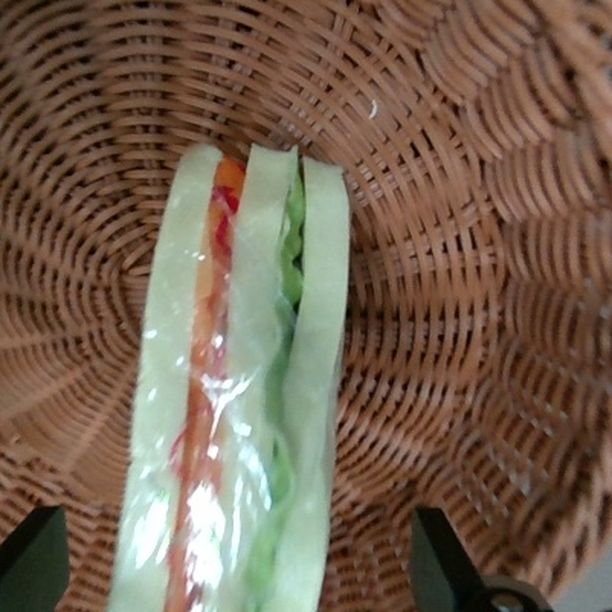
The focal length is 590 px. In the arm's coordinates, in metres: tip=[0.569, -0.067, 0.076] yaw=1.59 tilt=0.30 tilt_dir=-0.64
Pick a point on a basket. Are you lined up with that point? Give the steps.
Basket: at (0, 109)
Spot straight below the gripper: (244, 516)
Error right in the picture ≈ -0.093 m
Error up in the picture ≈ 0.104 m
Picture right, in the arm's axes = (cos(yaw), sin(yaw)) = (cos(1.59), sin(1.59)) = (-0.019, 1.000)
Picture up, in the arm's axes = (-sin(yaw), cos(yaw)) = (-1.000, -0.019)
Move = error right × picture right + error up × picture up = -0.093 × (-0.019, 1.000) + 0.104 × (-1.000, -0.019) = (-0.102, -0.095) m
New position = tip + move = (0.569, -0.067) + (-0.102, -0.095) = (0.467, -0.162) m
Distance to move = √((-0.102)² + (-0.095)²) = 0.139 m
Lined up (within 0.02 m)? 0.139 ≥ 0.02, so no
